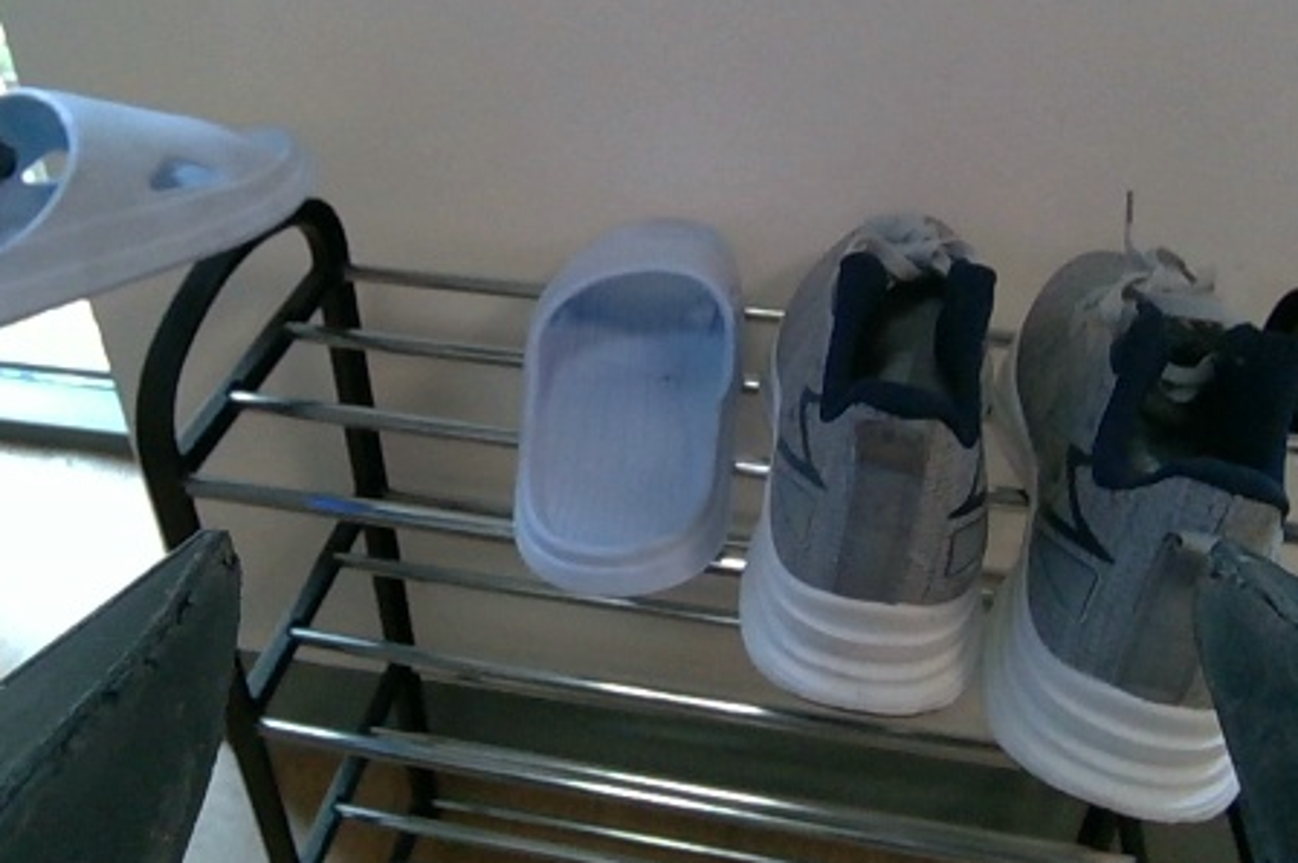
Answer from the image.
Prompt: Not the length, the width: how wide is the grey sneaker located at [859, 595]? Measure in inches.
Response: about 2.9in

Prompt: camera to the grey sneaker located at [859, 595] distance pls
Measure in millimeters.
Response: about 361mm

